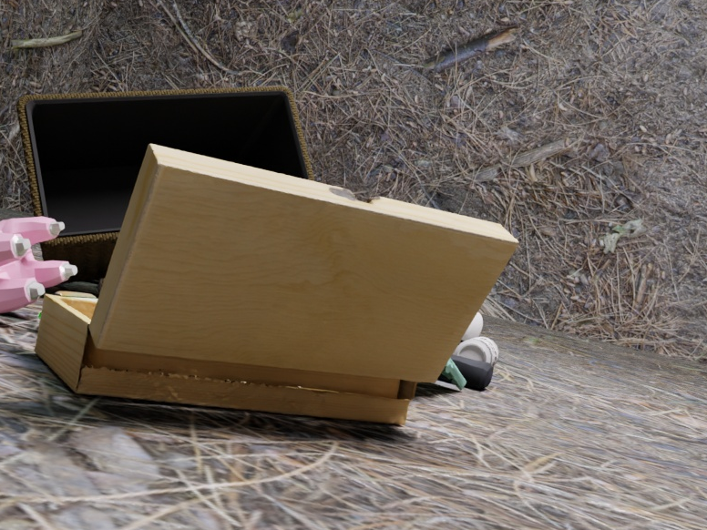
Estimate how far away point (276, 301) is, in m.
0.50
